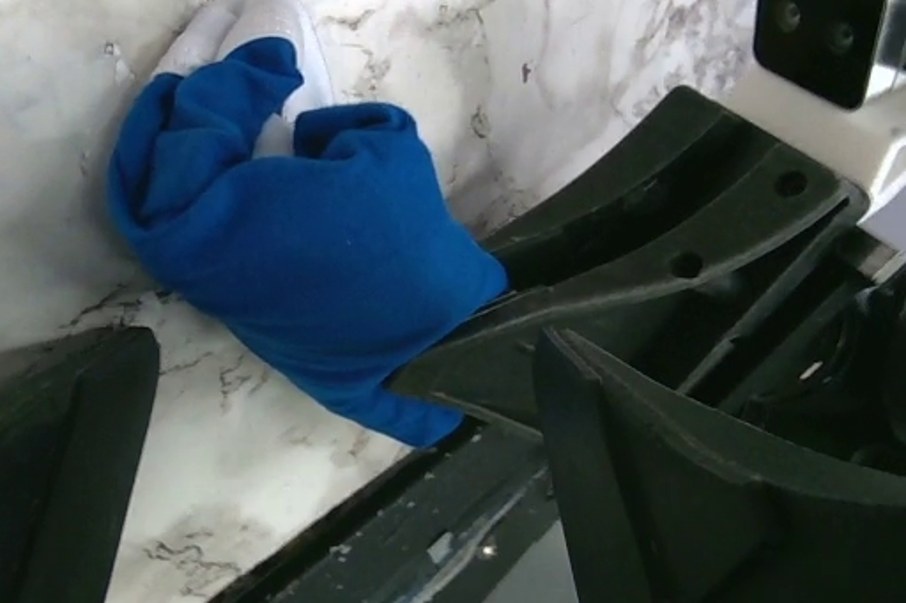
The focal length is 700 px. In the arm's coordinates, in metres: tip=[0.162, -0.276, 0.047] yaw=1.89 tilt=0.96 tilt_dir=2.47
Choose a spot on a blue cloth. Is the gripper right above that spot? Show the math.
Blue cloth: pixel (330, 257)
Spot straight below the gripper: (322, 337)
Error right in the image ≈ -0.005 m
Error up in the image ≈ 0.023 m
Image right, in the arm's axes = (cos(yaw), sin(yaw)) = (cos(1.89), sin(1.89)) = (-0.314, 0.949)
Image up, in the arm's axes = (-sin(yaw), cos(yaw)) = (-0.949, -0.314)
Move = error right · image right + error up · image up = -0.005 · (-0.314, 0.949) + 0.023 · (-0.949, -0.314) = (-0.020, -0.012) m
Goal = tip + move = (0.162, -0.276) + (-0.020, -0.012) = (0.142, -0.288) m
Distance to move = √((-0.020)² + (-0.012)²) = 0.023 m
Lined up (within 0.02 m)? 0.023 ≥ 0.02, so no
